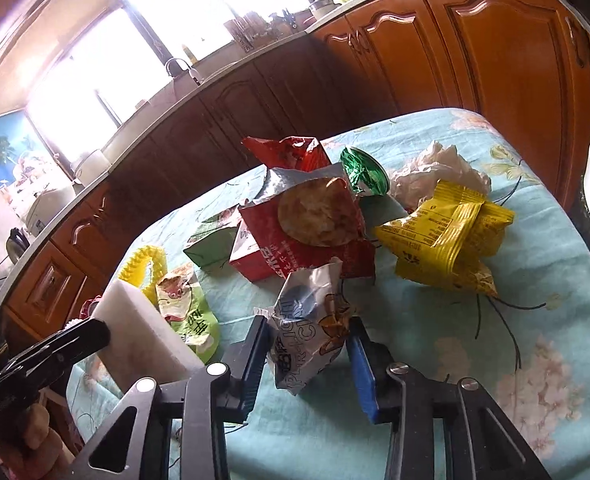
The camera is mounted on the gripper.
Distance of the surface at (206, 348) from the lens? 15.4 cm
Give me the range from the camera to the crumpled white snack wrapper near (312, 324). 10.0 cm
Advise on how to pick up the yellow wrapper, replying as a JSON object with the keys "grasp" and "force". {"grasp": "pinch a raised fold of the wrapper", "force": "light"}
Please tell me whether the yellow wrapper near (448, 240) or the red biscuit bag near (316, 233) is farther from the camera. the red biscuit bag
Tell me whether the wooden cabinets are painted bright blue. No, they're brown.
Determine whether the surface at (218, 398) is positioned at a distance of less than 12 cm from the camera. yes
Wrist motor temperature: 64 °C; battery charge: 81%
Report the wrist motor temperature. 64 °C
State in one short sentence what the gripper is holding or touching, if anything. The gripper's jaws are open and don't appear to be holding anything.
